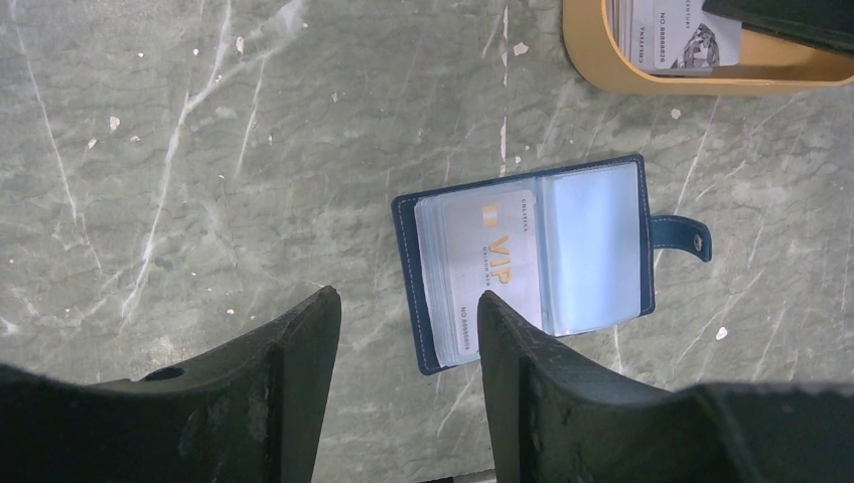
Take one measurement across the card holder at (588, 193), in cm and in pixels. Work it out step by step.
Physical span ≈ 9.8 cm
Edge pixels: (541, 171), (570, 333)
Apparent span = √((570 - 541)² + (333 - 171)²) = 165 px
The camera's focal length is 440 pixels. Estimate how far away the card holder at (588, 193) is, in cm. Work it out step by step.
Distance from the camera = focal length × physical span / apparent span = 440 × 9.8 / 165 = 26.1 cm
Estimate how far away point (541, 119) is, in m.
0.248
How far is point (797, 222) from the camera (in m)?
0.310
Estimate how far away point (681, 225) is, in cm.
26.2
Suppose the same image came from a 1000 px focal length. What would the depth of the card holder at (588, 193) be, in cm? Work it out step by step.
Distance from the camera = focal length × physical span / apparent span = 1000 × 9.8 / 165 = 59.4 cm
